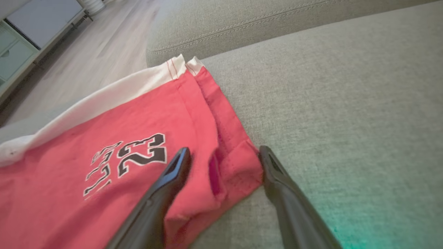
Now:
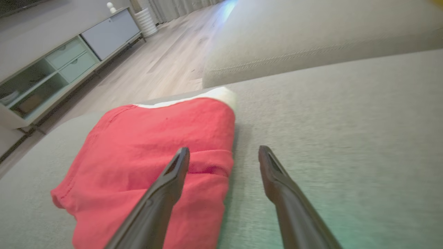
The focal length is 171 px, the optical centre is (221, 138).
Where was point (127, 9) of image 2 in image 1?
out of view
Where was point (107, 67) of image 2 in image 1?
[51, 55]
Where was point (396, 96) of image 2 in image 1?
[401, 77]
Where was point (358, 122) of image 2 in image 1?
[349, 132]
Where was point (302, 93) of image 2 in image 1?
[260, 81]
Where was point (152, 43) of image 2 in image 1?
[100, 21]
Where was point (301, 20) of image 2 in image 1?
out of view
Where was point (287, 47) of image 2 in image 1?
[243, 12]
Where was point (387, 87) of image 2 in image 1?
[384, 63]
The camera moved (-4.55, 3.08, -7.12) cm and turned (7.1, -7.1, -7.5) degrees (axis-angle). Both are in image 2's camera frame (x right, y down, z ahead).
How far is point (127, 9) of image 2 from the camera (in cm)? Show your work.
Same point in image 1: out of view, so can't triangulate
Depth ≈ 227.2 cm
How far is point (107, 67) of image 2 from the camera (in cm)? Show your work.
Same point in image 1: (51, 55)
Lens distortion: too large to triangulate
Depth ≈ 232.3 cm
